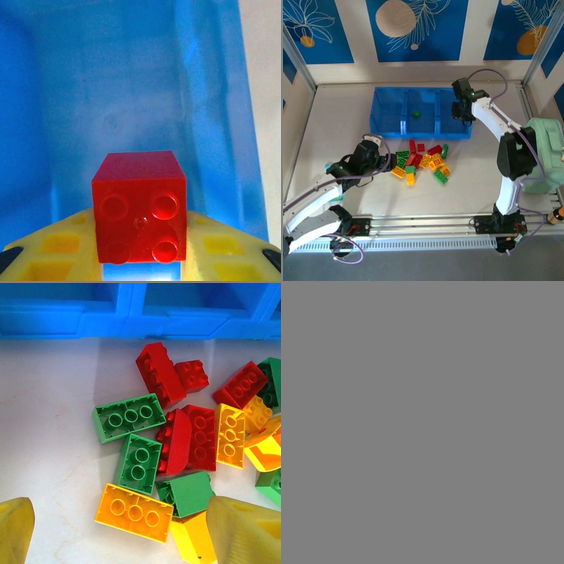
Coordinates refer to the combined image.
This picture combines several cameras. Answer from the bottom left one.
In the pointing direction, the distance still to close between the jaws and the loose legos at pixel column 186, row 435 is 11.7 centimetres.
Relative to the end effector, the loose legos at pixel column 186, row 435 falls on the right.
